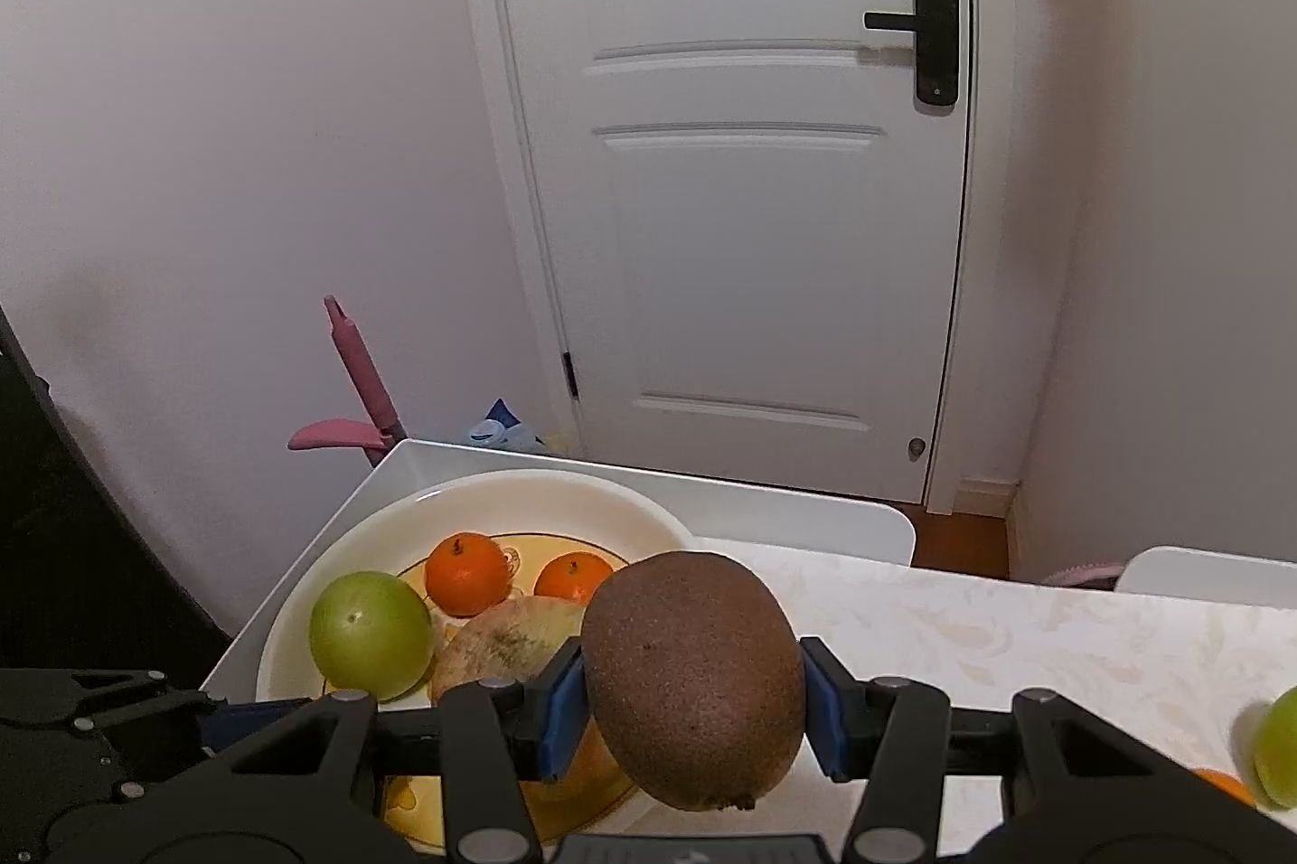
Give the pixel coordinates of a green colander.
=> I can't answer that: there isn't a green colander in the photo.
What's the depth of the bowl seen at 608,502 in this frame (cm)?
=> The scene depth at the bowl seen at 608,502 is 31.6 cm.
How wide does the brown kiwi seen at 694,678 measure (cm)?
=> Side to side, the width of the brown kiwi seen at 694,678 is about 4.0 cm.
